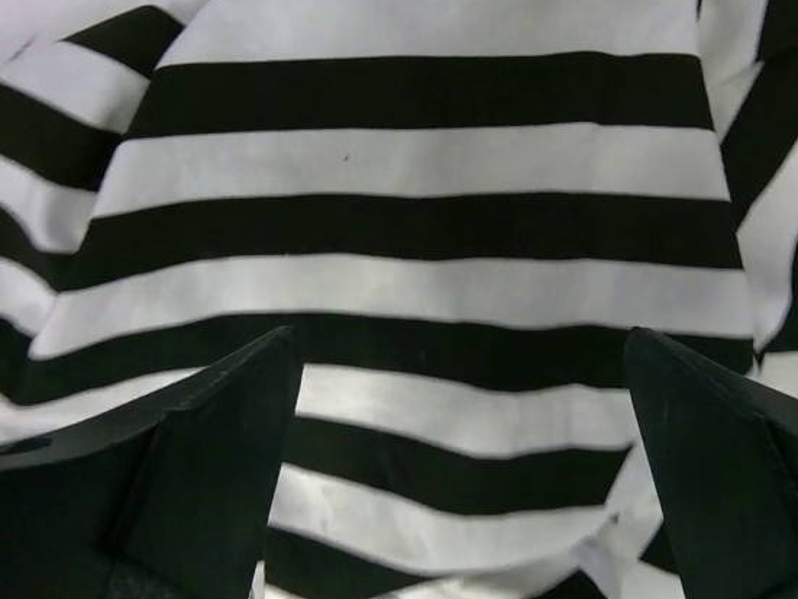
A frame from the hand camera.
fingers to the cloth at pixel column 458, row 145 forward along the gripper's axis ... 46 millimeters.
